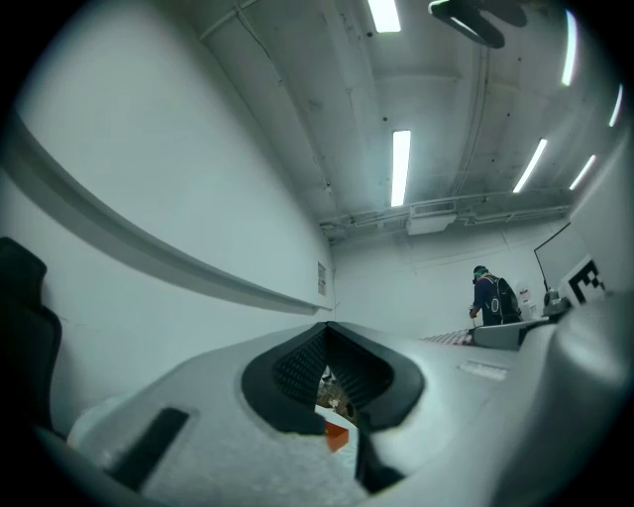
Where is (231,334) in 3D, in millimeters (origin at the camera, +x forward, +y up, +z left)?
(981, -635, 680)

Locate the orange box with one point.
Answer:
(338, 435)

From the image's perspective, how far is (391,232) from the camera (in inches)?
131.18

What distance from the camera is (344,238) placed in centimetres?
357.6

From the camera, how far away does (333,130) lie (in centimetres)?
168.3

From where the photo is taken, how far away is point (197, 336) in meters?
0.73

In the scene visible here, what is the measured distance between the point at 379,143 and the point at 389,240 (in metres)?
2.10

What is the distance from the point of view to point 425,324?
2.34 meters

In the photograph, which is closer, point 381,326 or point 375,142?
point 375,142

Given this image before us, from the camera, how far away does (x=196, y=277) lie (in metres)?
0.83

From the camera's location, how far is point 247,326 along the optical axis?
1146 millimetres

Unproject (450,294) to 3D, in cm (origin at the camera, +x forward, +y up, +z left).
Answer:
(237.7, -84.4, -262.2)

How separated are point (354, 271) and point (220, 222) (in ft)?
9.26

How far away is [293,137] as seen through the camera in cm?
157.9

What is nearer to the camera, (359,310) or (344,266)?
(359,310)

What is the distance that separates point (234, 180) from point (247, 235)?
1.535ft

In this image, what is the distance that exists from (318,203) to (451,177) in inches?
107.41

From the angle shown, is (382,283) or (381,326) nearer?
(381,326)
